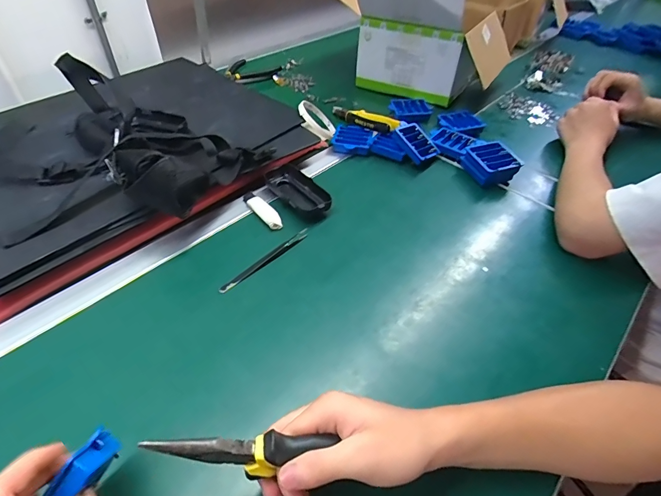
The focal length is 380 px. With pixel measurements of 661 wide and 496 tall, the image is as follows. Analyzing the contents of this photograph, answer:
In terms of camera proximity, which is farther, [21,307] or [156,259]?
[156,259]

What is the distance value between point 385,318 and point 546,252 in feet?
0.791

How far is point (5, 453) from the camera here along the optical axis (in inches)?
12.51

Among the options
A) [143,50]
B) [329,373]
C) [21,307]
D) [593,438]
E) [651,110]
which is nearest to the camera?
[593,438]

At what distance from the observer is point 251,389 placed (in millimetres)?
365

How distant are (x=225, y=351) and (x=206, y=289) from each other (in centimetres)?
9.1

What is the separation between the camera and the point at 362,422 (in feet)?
0.856

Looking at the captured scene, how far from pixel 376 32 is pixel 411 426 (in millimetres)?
708

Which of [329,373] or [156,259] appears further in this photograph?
[156,259]

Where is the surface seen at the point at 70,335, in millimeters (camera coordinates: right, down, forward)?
(-283, 95, 416)

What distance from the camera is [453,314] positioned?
42.5 cm

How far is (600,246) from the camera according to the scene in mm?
441

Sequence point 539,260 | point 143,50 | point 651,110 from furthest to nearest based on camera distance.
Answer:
point 143,50 → point 651,110 → point 539,260

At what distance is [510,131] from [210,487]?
701mm

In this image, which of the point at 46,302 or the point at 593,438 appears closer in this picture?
the point at 593,438

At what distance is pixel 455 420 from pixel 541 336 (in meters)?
0.198

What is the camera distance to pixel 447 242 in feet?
1.652

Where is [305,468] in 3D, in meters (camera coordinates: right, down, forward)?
(-0.016, 0.140, 0.243)

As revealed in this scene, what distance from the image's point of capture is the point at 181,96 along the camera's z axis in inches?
27.07

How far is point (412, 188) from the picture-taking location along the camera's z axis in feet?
1.870

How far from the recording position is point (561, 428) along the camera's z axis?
0.277 meters

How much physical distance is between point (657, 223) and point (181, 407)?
507mm

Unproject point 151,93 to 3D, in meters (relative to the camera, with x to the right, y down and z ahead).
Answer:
(-0.321, -0.277, 0.684)
